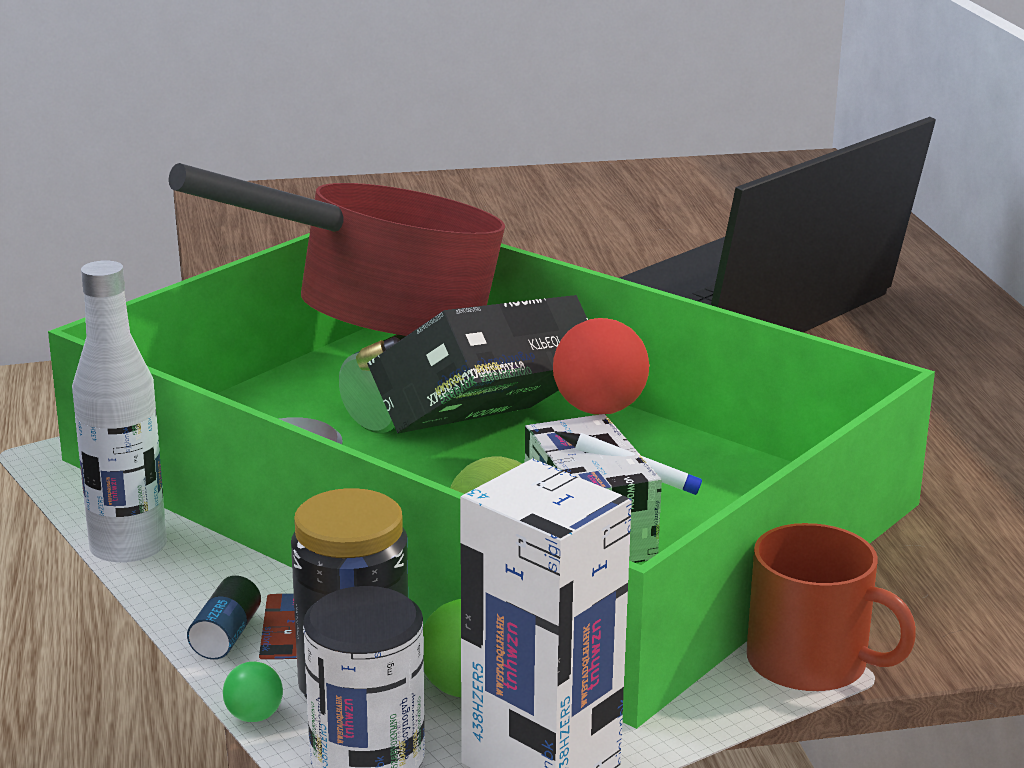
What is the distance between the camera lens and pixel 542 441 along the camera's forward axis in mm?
1412

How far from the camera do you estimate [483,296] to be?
5.188 ft

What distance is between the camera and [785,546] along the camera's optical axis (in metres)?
1.277

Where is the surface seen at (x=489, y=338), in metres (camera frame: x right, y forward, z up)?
(-0.018, 1.465, 0.037)

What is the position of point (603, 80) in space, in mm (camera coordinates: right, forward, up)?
(202, 3974, 670)

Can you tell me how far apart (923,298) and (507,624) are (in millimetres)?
939

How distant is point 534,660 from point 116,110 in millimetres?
2850

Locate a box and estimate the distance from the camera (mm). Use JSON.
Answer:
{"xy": [543, 620], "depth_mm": 1061}

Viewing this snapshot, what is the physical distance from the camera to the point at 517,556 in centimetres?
105.9

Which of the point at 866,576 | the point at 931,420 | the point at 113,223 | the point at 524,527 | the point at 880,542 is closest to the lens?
the point at 524,527

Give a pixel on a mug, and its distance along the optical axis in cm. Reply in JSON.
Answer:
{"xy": [818, 616], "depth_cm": 121.0}

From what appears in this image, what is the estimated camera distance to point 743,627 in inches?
50.41

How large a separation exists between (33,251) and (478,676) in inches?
113.22

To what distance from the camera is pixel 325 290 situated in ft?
5.086

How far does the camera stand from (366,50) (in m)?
3.798

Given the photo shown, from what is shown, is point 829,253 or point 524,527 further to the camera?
point 829,253

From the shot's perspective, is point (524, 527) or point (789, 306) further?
point (789, 306)

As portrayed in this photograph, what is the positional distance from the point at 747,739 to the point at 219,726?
164.9 cm

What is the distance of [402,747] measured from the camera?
3.693 ft
